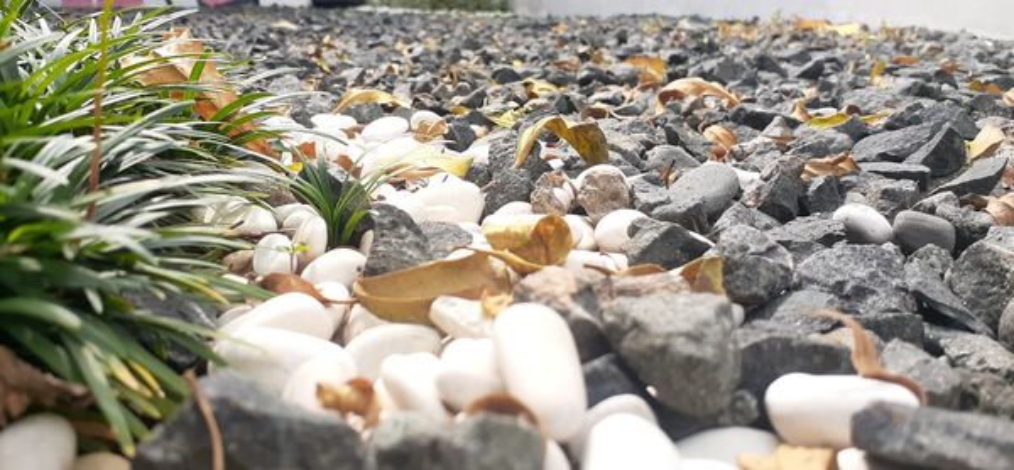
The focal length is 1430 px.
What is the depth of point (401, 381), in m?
0.438
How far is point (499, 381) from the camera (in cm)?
43.3
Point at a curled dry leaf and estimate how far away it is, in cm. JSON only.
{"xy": [428, 286], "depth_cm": 51.4}
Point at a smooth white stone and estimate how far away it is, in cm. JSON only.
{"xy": [825, 406], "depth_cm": 43.5}
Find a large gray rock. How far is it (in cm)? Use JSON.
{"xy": [678, 347], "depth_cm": 43.5}
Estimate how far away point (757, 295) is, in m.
0.525
